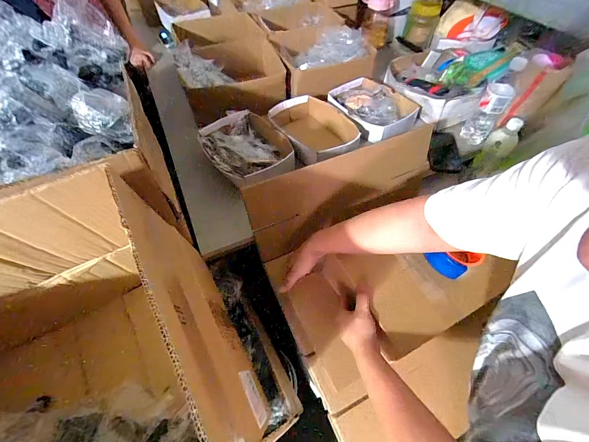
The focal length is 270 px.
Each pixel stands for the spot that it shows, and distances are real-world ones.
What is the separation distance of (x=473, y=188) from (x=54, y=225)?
21.64 inches

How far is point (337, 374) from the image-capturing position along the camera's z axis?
0.516m

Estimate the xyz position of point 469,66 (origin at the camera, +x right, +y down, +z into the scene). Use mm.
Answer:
(483, -427, 740)

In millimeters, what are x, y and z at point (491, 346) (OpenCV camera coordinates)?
(239, 152, 324)

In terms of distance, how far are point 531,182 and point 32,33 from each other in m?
0.866

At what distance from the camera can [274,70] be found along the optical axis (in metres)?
1.105

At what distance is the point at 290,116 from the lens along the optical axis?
2.690ft

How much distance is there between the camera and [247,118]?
0.758m

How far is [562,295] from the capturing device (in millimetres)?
251

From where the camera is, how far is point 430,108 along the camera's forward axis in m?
0.786

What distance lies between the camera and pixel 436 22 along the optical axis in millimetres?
1100

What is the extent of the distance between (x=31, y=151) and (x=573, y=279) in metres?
0.724

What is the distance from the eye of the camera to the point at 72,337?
527 mm

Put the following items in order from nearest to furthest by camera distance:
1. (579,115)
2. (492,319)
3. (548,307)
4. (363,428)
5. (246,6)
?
1. (548,307)
2. (492,319)
3. (363,428)
4. (579,115)
5. (246,6)

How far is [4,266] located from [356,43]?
3.296 feet

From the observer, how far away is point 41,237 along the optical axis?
0.366m

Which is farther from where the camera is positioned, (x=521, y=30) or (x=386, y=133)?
(x=521, y=30)

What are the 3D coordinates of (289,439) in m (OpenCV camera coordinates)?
(-0.012, 0.576, 0.705)

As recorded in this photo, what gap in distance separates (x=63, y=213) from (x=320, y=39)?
1.033 metres

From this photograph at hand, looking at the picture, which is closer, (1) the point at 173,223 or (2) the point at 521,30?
(1) the point at 173,223

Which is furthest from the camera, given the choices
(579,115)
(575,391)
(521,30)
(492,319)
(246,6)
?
(246,6)

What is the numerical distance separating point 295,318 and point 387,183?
0.397 meters

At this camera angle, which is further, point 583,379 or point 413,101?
point 413,101
